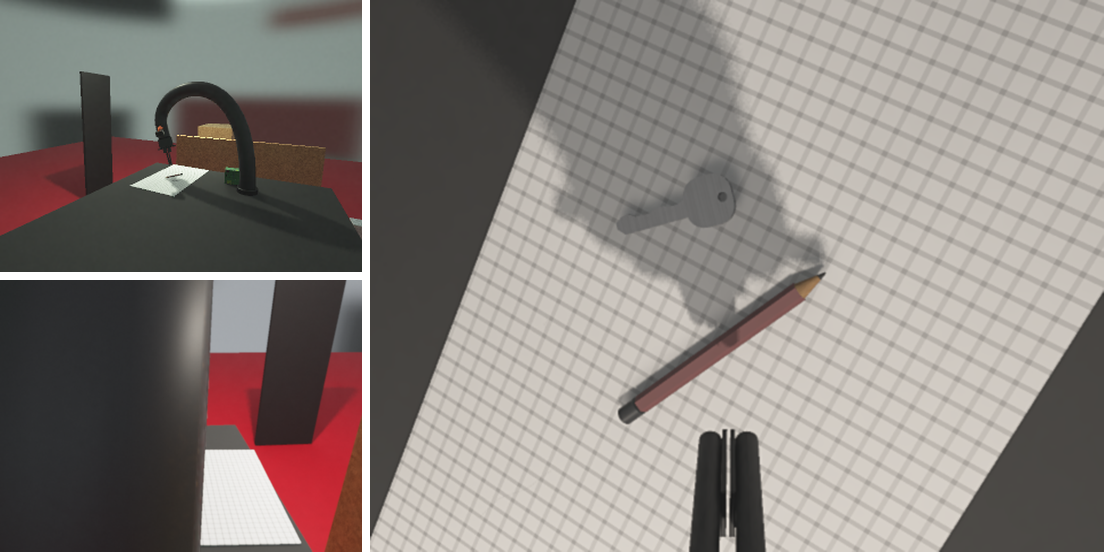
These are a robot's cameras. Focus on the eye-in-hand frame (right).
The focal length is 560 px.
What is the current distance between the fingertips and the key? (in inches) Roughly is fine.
~4 in.

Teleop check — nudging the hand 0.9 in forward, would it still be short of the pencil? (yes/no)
Yes.

